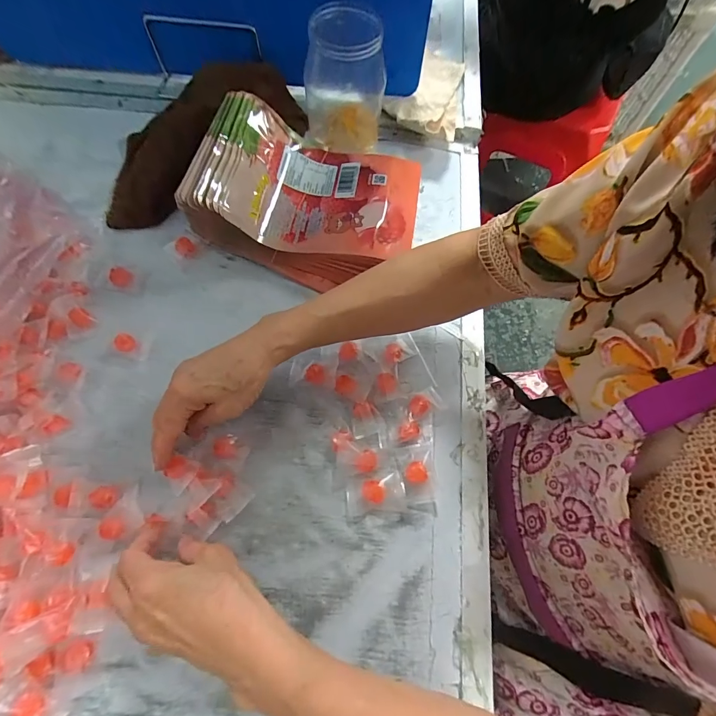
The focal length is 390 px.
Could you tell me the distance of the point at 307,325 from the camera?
32.7 cm

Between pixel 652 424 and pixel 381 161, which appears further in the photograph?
pixel 381 161

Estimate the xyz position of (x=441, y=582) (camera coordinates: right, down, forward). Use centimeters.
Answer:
(7.3, 19.6, 33.6)

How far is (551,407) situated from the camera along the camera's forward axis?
36.2 centimetres

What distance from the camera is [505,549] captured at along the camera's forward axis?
1.213 ft

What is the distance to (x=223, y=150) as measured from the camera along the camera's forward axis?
41.1 cm

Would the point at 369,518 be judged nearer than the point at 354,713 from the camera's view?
No

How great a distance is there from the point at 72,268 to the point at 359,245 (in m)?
0.331

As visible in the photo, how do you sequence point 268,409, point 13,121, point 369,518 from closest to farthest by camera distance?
point 369,518, point 268,409, point 13,121

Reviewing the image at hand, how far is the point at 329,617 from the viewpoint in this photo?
1.065ft

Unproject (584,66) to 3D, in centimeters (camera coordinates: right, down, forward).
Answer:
(40.0, -51.5, 68.1)

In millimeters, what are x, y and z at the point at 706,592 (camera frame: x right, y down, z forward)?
(175, 118, 193)

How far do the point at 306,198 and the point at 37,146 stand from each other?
1.233 ft

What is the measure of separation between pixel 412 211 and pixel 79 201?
0.414 meters

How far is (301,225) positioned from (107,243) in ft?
0.757

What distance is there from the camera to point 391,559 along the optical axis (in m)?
0.344

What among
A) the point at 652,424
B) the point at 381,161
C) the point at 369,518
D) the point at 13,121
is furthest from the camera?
the point at 13,121

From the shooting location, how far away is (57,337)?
413mm

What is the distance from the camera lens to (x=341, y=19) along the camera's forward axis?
0.438 m

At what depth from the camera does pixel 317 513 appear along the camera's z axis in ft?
1.171

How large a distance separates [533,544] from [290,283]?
14.23 inches

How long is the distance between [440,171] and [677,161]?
0.365m

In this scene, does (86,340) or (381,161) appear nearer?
(86,340)
